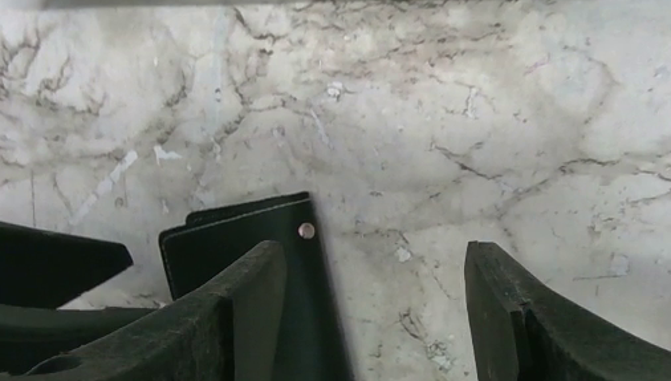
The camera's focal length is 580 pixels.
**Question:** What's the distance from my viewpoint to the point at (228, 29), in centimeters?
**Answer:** 26.5 cm.

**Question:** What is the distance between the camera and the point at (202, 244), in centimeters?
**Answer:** 25.9 cm.

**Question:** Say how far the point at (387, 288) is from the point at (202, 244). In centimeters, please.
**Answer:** 8.4 cm.

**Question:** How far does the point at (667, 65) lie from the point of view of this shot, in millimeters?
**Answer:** 180 mm.

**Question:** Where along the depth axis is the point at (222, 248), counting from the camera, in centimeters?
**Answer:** 25.4 cm.

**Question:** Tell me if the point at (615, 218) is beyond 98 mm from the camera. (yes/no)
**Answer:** Yes.

